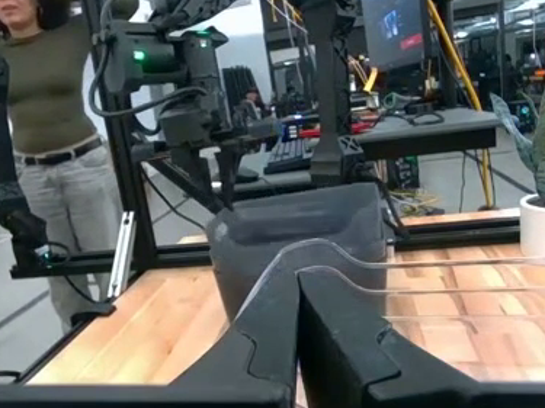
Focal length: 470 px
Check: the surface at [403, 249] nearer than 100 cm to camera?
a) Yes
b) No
a
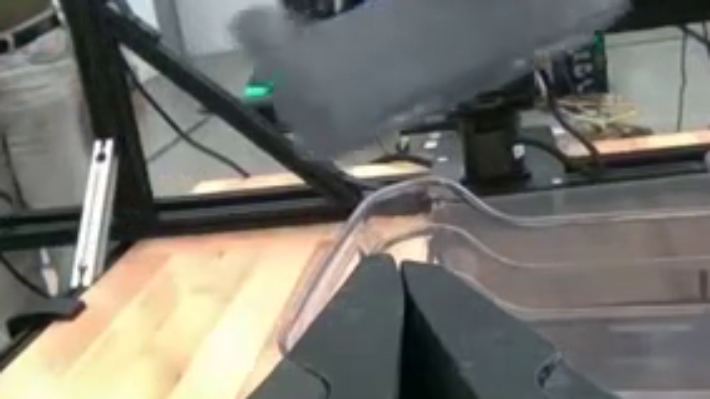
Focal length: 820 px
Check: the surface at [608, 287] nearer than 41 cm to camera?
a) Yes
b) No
b
